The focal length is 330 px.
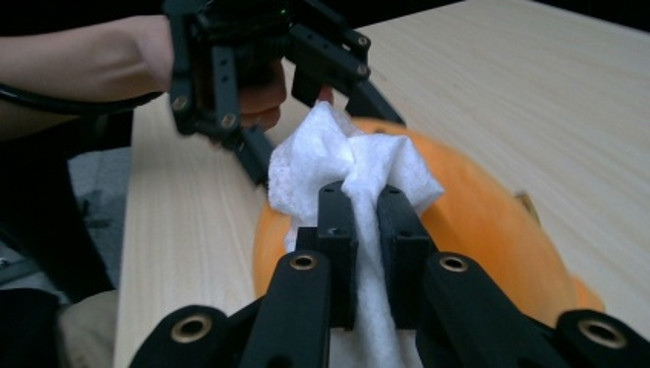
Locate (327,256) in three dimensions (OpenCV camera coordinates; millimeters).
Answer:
(1, 16, 74)

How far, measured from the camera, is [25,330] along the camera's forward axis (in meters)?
0.269

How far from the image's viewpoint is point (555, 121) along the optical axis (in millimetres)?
296

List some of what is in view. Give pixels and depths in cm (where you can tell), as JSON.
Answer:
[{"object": "plush", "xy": [476, 230]}, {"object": "crumpled white wipe", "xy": [345, 161], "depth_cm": 9.6}]

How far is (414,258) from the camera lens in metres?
0.073

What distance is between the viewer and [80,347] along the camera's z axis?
0.279m

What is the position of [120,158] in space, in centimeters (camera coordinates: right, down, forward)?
(-92.7, -11.4, 150.3)

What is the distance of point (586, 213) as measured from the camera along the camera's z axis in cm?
22.2

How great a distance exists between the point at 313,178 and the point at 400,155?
0.031m

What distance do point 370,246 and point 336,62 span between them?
0.120m

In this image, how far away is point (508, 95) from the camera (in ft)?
1.096

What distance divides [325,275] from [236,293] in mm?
164

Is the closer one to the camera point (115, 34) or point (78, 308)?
point (115, 34)

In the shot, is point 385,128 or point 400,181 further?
point 385,128

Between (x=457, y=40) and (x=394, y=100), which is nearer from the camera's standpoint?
(x=394, y=100)

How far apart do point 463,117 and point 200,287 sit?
0.270 meters

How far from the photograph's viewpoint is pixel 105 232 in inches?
46.65

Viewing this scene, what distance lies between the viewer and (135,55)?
9.13 inches
